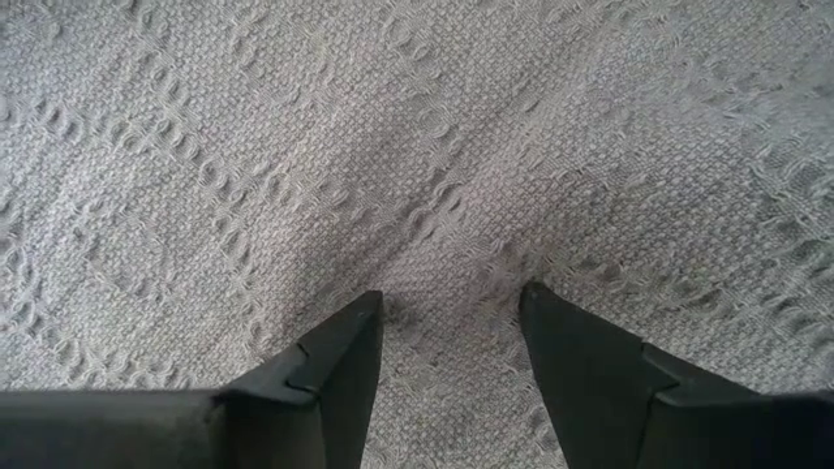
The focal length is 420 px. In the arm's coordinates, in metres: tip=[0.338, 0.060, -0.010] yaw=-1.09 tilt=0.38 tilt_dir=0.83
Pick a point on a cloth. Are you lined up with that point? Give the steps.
Cloth: pixel (279, 155)
Spot straight below the gripper: (459, 310)
Offset right in the picture ≈ -0.049 m
Offset up in the picture ≈ 0.042 m
Picture right, in the arm's axes = (cos(yaw), sin(yaw)) = (cos(-1.09), sin(-1.09)) = (0.462, -0.887)
Picture up, in the arm's axes = (-sin(yaw), cos(yaw)) = (0.887, 0.462)
Move = offset right * picture right + offset up * picture up = -0.049 * (0.462, -0.887) + 0.042 * (0.887, 0.462) = (0.015, 0.063) m
New position = tip + move = (0.338, 0.060) + (0.015, 0.063) = (0.353, 0.123) m
Distance to move = sqrt(0.015^2 + 0.063^2) = 0.065 m
Lined up (within 0.02 m)? 0.065 >= 0.02, so no
